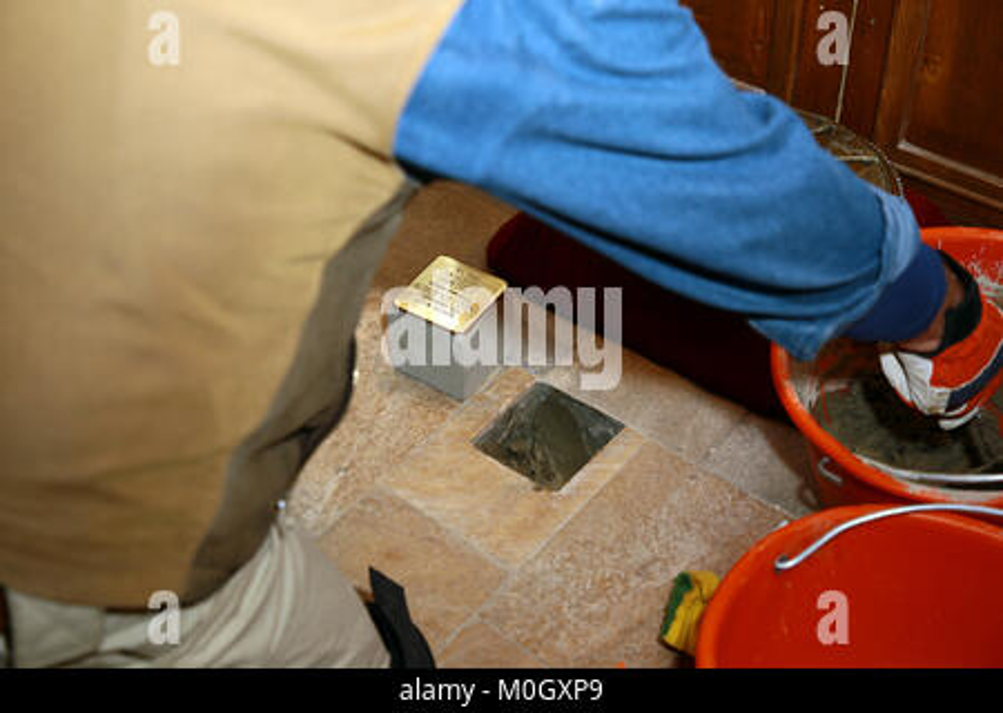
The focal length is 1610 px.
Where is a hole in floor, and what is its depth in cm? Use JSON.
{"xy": [547, 435], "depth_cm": 162.2}
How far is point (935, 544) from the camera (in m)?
1.326
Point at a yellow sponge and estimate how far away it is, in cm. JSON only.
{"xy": [687, 609], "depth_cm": 142.3}
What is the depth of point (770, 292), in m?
1.000
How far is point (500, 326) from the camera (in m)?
1.721
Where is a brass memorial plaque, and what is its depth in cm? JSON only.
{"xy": [451, 295], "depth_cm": 162.5}
